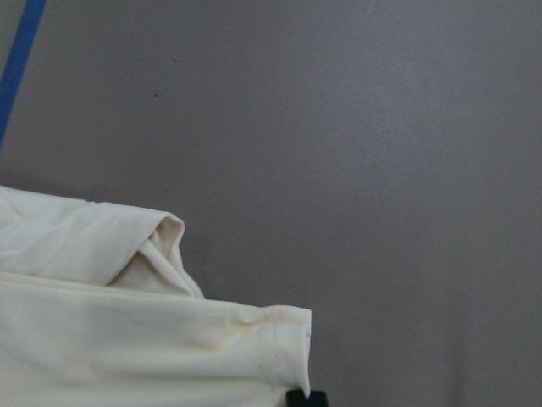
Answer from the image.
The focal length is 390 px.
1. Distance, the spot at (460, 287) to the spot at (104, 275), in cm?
16.8 cm
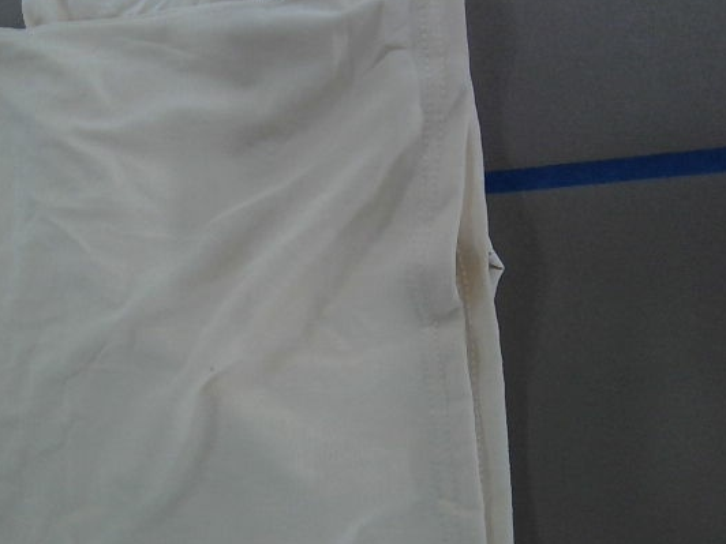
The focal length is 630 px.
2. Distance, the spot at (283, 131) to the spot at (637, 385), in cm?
19.3 cm
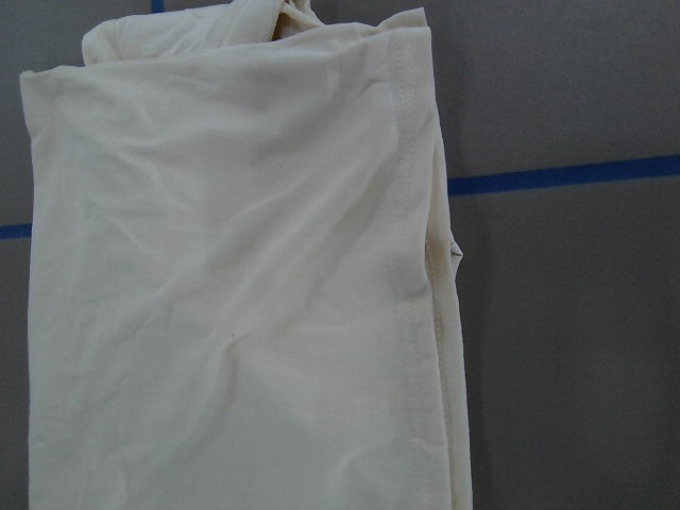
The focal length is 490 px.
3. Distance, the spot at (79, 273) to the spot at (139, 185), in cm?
7.4 cm
